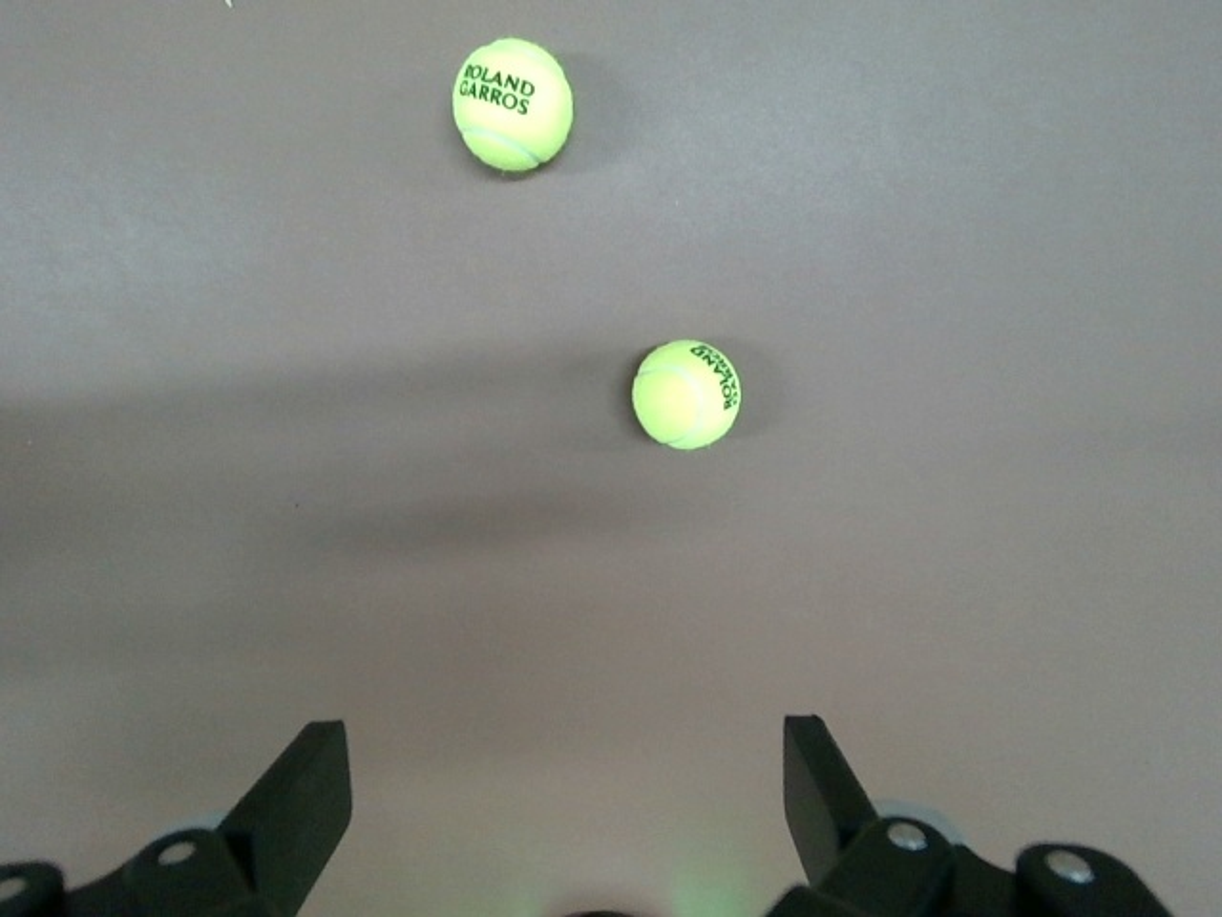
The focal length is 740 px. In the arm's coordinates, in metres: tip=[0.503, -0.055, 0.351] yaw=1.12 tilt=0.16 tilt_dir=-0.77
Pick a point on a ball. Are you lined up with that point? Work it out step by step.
Ball: at (510, 86)
Going straight down, the gripper lands at: (620, 409)
Gap right in the image ≈ -0.055 m
Gap up in the image ≈ 0.189 m
Image right, in the arm's axes = (cos(yaw), sin(yaw)) = (cos(1.12), sin(1.12)) = (0.436, 0.900)
Image up, in the arm's axes = (-sin(yaw), cos(yaw)) = (-0.900, 0.436)
Move = gap right × image right + gap up × image up = -0.055 × (0.436, 0.900) + 0.189 × (-0.900, 0.436) = (-0.194, 0.033) m
Goal = tip + move = (0.503, -0.055) + (-0.194, 0.033) = (0.309, -0.022) m
Length of the move = √((-0.194)² + 0.033²) = 0.197 m
Lined up (within 0.02 m)? 0.197 ≥ 0.02, so no
